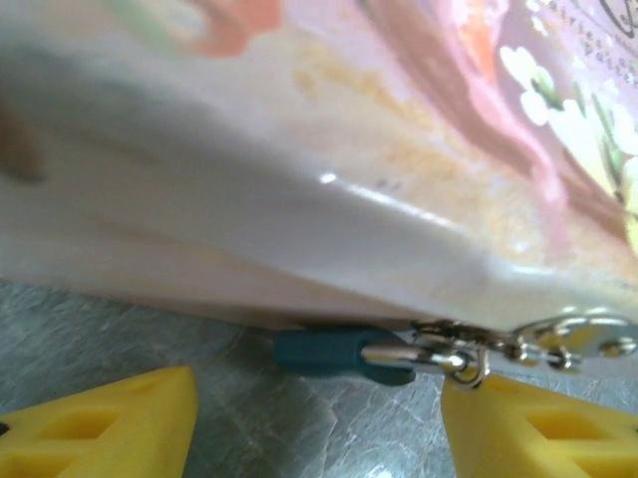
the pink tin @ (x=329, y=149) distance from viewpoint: 31mm
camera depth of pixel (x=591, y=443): 59mm
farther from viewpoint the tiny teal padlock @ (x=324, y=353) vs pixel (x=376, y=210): the tiny teal padlock @ (x=324, y=353)
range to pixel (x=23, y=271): 77mm
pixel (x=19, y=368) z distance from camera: 84mm
